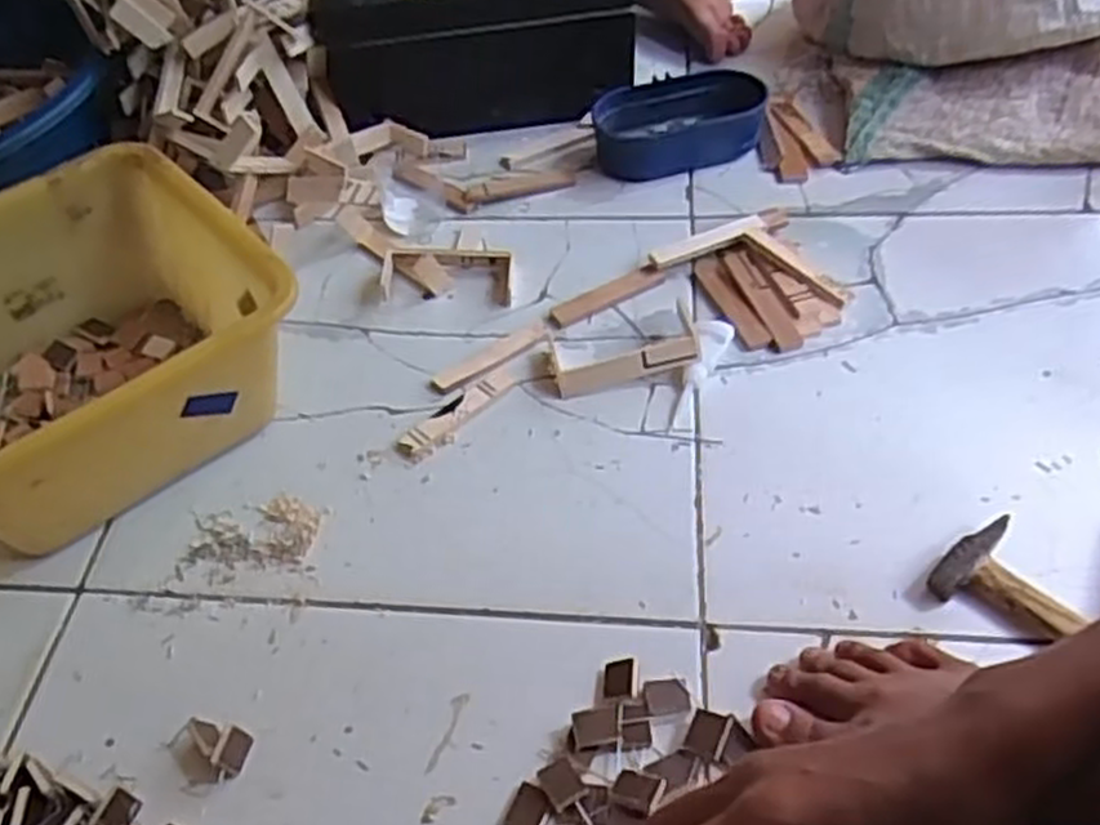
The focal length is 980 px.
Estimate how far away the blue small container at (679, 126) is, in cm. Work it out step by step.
Endpoints: (594, 144), (766, 102)
True span ~ 15.9 cm
Span in pixels = sqrt((766 - 594)**2 + (144 - 102)**2) = 177 px
Depth = focal length * true span / span in pixels = 980 * 15.9 / 177 = 88.0 cm
